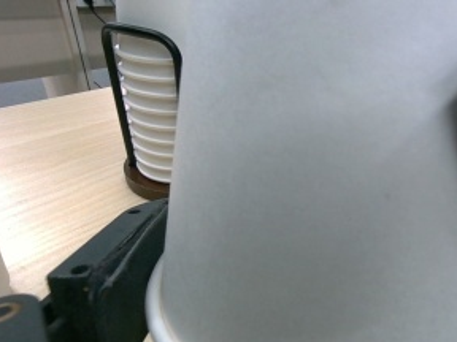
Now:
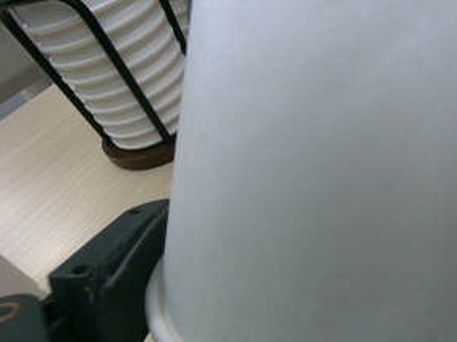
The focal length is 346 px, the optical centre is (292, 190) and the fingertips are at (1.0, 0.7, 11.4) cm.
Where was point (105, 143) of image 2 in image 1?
[128, 163]
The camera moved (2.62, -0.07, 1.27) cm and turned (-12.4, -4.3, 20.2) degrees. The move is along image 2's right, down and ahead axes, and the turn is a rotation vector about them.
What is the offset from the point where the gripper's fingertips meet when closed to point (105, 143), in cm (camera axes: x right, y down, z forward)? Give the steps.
In image 1: (128, 163)
Lens distortion: small
Corrected for the turn = (128, 163) rotated by (12.4, 4.3, -20.2) degrees = (143, 143)
Disparity in x = 143 - 105 = 38 px
Pixels from centre = 143 - 292 = -149 px
Depth = (focal length * move right - pixels from centre * move ahead) / disparity = (346 * 2.62 - (-149) * 1.27) / 38 = (906.52 - (-189.23)) / 38 = 1095.75 / 38 = 28.8 cm
Right of the camera = (x - centre x) * depth / focal length = (105 - 292) * 28.8 / 346 = -15.6 cm
Down from the camera = (y - centre y) * depth / focal length = (143 - 190) * 28.8 / 346 = -3.9 cm
Offset = (right, down, depth) - fingertips = (-15.6, -3.9, 28.8) - (1.0, 0.7, 11.4) = (-16.6, -4.6, 17.4) cm
Between the fingers? no
